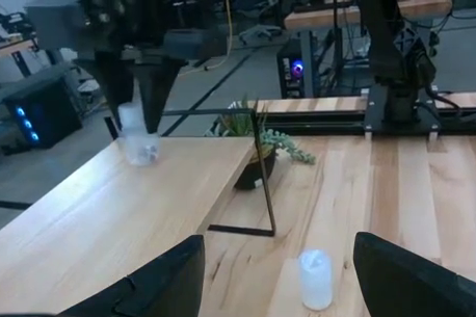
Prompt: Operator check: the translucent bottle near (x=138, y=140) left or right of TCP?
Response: Left.

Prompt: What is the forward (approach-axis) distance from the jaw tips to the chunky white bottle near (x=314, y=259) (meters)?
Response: 0.196 meters.

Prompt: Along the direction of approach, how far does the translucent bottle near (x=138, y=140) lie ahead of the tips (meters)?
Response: 0.252 meters.

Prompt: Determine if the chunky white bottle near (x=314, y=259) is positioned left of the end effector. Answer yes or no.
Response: No.

